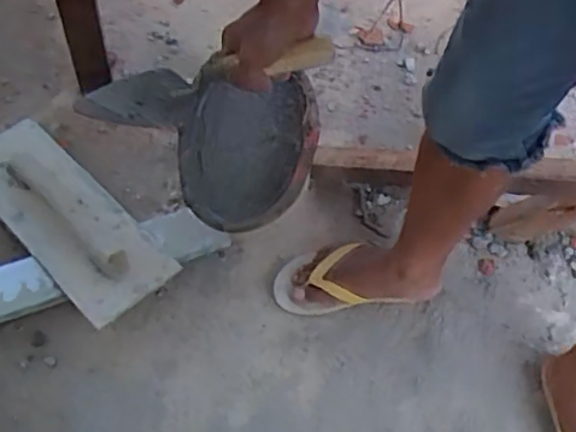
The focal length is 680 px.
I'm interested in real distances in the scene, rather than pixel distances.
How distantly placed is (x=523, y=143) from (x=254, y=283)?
483 millimetres

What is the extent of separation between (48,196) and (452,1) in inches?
35.15

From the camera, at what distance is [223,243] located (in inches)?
42.84

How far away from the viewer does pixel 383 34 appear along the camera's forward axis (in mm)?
1335

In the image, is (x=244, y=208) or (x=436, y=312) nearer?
(x=244, y=208)

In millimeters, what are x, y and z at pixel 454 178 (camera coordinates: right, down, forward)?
(213, -48, 864)

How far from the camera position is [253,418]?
0.970 metres

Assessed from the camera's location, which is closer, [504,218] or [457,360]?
[457,360]

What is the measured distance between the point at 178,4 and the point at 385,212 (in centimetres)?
61.8

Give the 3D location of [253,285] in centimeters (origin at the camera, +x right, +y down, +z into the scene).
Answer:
(-5.4, 10.9, 106.8)

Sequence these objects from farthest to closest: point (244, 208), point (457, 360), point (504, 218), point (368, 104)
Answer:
point (368, 104) → point (504, 218) → point (457, 360) → point (244, 208)

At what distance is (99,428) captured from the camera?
0.960 metres

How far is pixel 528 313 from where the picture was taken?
1.061 m

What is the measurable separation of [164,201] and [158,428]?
1.219 feet

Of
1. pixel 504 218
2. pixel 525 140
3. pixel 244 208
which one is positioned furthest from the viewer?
pixel 504 218

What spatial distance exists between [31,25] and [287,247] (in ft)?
2.276

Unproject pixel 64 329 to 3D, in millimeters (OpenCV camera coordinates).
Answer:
(-336, 170, 1035)

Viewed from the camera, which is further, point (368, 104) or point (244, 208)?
point (368, 104)

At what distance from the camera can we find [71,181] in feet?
3.665

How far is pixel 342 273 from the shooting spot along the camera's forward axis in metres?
1.037

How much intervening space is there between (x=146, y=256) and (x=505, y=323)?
0.559 meters

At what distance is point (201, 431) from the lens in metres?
0.958

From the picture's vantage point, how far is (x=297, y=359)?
1.017 m
